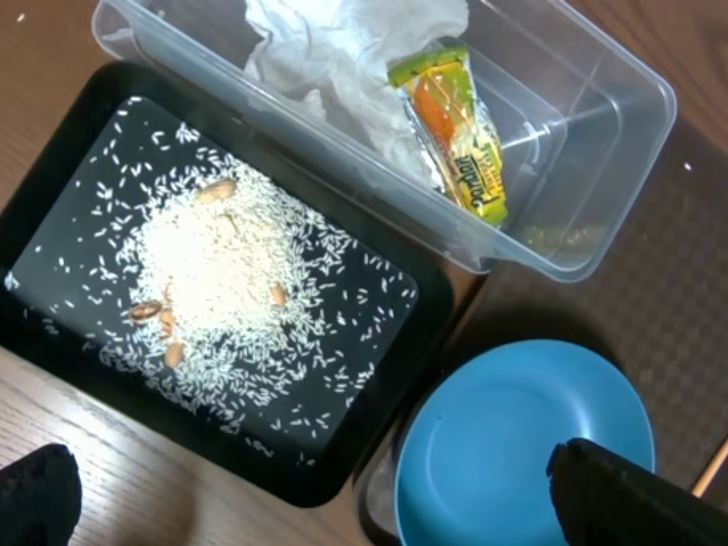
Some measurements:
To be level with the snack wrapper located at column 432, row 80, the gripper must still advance 28.3 centimetres.
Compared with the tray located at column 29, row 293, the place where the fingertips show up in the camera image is lower.
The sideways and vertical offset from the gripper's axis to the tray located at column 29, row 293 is 18.4 centimetres to the left and 8.0 centimetres down.
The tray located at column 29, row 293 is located 30.5 centimetres from the end effector's fingertips.
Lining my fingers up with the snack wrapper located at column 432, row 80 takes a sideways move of 7.7 centimetres to the right.
